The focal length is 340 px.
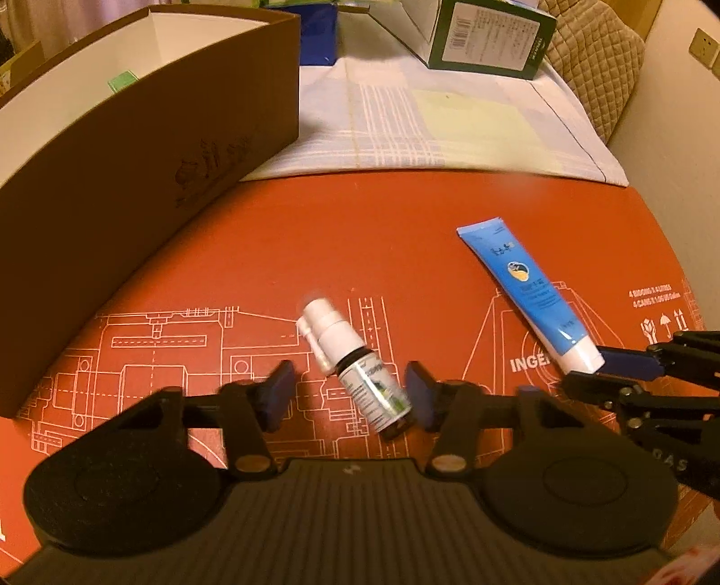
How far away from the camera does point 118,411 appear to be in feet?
0.51

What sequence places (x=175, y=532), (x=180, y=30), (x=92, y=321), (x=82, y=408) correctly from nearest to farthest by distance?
(x=175, y=532), (x=82, y=408), (x=92, y=321), (x=180, y=30)

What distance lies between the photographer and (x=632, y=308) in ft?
0.72

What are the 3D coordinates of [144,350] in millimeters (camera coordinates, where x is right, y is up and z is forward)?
(-128, -39, 177)

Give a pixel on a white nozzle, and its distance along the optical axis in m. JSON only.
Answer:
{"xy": [335, 335], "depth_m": 0.173}

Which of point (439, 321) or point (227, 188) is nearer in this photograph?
point (439, 321)

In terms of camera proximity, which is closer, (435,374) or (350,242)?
(435,374)

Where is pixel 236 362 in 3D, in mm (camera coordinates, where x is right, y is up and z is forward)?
(-66, -43, 181)

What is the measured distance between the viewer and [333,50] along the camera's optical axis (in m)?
0.34

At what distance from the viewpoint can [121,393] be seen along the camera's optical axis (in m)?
0.16

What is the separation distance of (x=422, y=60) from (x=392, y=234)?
0.33m

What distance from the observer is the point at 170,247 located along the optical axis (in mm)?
215

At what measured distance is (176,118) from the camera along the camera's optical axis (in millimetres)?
159

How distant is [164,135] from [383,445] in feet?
0.70

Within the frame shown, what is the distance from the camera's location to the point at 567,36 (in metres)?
0.44

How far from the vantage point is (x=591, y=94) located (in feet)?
1.83

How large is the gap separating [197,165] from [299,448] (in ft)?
0.61

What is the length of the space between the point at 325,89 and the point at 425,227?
20.6 cm
